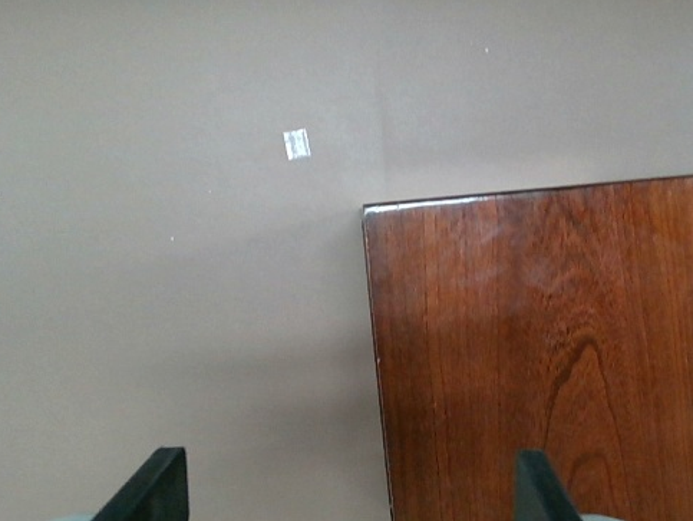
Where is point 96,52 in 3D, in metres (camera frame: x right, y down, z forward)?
(-0.258, -0.216, 0.590)

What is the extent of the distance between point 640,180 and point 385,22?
1.068 feet

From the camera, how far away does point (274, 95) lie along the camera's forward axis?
0.59m

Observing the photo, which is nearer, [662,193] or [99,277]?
[662,193]

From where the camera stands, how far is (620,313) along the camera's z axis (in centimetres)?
39.9

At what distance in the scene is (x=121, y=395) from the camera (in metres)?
0.62

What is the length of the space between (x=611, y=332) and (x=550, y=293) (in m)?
0.06

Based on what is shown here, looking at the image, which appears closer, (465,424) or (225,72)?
(465,424)

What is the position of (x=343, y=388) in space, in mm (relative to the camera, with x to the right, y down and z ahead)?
(-2, 140, 615)

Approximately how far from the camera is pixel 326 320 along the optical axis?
2.000ft

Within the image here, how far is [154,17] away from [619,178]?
1.735 feet

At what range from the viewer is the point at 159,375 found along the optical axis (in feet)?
2.02

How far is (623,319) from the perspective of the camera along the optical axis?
39.9 centimetres

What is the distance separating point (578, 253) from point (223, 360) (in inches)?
15.36

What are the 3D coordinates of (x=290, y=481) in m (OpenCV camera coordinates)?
(-0.061, 0.244, 0.622)

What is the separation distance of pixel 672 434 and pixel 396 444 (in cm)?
21.1

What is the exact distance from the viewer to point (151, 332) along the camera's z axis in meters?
0.61

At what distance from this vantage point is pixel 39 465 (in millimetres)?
623

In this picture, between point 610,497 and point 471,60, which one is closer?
point 610,497

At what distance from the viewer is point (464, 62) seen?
0.59 metres

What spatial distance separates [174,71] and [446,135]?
29.5 centimetres
